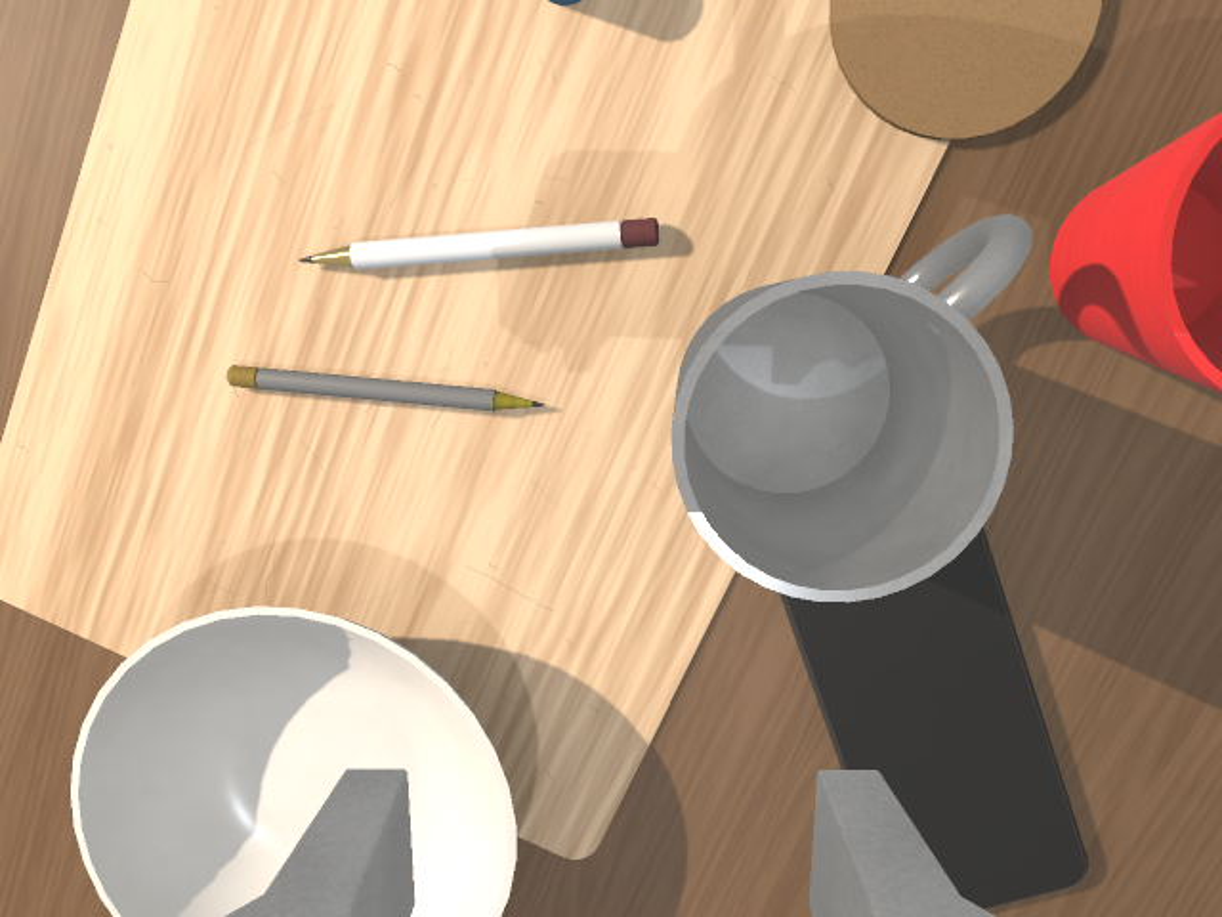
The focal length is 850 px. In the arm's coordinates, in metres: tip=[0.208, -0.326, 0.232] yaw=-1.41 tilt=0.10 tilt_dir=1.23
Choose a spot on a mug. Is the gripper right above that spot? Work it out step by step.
Mug: at (850, 421)
Going straight down, the gripper lands at: (657, 515)
Error right in the image ~ 0.070 m
Error up in the image ~ 0.037 m
Image right, in the arm's axes = (cos(yaw), sin(yaw)) = (cos(-1.41), sin(-1.41)) = (0.160, -0.987)
Image up, in the arm's axes = (-sin(yaw), cos(yaw)) = (0.987, 0.160)
Move = error right * image right + error up * image up = 0.070 * (0.160, -0.987) + 0.037 * (0.987, 0.160) = (0.048, -0.063) m
Target = tip + move = (0.208, -0.326) + (0.048, -0.063) = (0.256, -0.389) m
Distance to move = sqrt(0.048**2 + (-0.063)**2) = 0.079 m
Lined up (within 0.02 m)? 0.079 >= 0.02, so no
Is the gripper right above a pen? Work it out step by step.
Pen: at (375, 388)
Going straight down, the gripper lands at: (657, 515)
Error right in the image ~ -0.104 m
Error up in the image ~ 0.048 m
Image right, in the arm's axes = (cos(yaw), sin(yaw)) = (cos(-1.41), sin(-1.41)) = (0.160, -0.987)
Image up, in the arm's axes = (-sin(yaw), cos(yaw)) = (0.987, 0.160)
Move = error right * image right + error up * image up = -0.104 * (0.160, -0.987) + 0.048 * (0.987, 0.160) = (0.031, 0.110) m
Target = tip + move = (0.208, -0.326) + (0.031, 0.110) = (0.239, -0.216) m
Distance to move = sqrt(0.031**2 + 0.110**2) = 0.114 m
Lined up (within 0.02 m)? 0.114 >= 0.02, so no
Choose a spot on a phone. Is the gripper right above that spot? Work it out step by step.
Phone: at (948, 725)
Going straight down, the gripper lands at: (657, 515)
Error right in the image ~ 0.110 m
Error up in the image ~ -0.077 m
Image right, in the arm's axes = (cos(yaw), sin(yaw)) = (cos(-1.41), sin(-1.41)) = (0.160, -0.987)
Image up, in the arm's axes = (-sin(yaw), cos(yaw)) = (0.987, 0.160)
Move = error right * image right + error up * image up = 0.110 * (0.160, -0.987) + (-0.077) * (0.987, 0.160) = (-0.058, -0.121) m
Target = tip + move = (0.208, -0.326) + (-0.058, -0.121) = (0.150, -0.447) m
Distance to move = sqrt((-0.058)**2 + (-0.121)**2) = 0.134 m
Lined up (within 0.02 m)? 0.134 >= 0.02, so no
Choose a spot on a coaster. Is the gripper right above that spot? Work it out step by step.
Coaster: at (959, 60)
Going straight down, the gripper lands at: (657, 515)
Error right in the image ~ 0.100 m
Error up in the image ~ 0.158 m
Image right, in the arm's axes = (cos(yaw), sin(yaw)) = (cos(-1.41), sin(-1.41)) = (0.160, -0.987)
Image up, in the arm's axes = (-sin(yaw), cos(yaw)) = (0.987, 0.160)
Move = error right * image right + error up * image up = 0.100 * (0.160, -0.987) + 0.158 * (0.987, 0.160) = (0.172, -0.073) m
Target = tip + move = (0.208, -0.326) + (0.172, -0.073) = (0.380, -0.399) m
Distance to move = sqrt(0.172**2 + (-0.073)**2) = 0.187 m
Lined up (within 0.02 m)? 0.187 >= 0.02, so no
